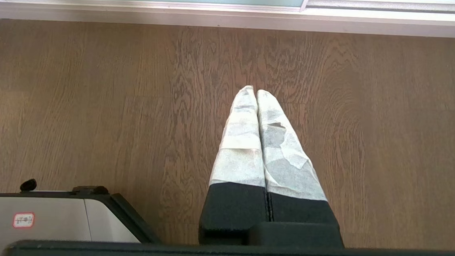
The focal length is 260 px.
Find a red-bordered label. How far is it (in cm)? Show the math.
Position in the image: (23, 220)
Edges: (12, 220), (34, 220)
Apparent span = 34 - 12 = 22 px
Actual span: about 3.4 cm
Distance = focal length * actual span / apparent span = 260 * 3.4 / 22 = 40.2 cm
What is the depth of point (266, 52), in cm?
75.3
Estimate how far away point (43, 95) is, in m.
0.723
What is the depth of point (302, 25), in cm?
74.5
